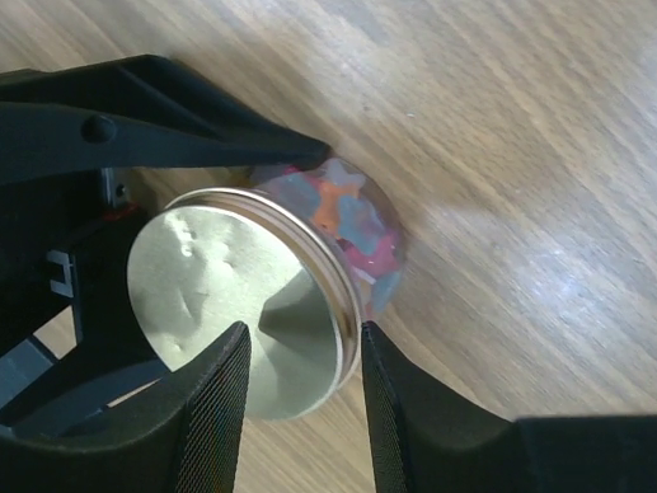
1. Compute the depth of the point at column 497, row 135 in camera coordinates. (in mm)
167 millimeters.
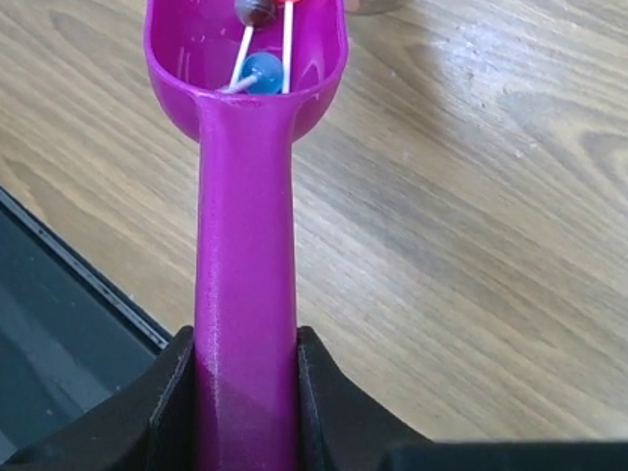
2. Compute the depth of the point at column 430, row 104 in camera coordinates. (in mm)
261 millimeters.
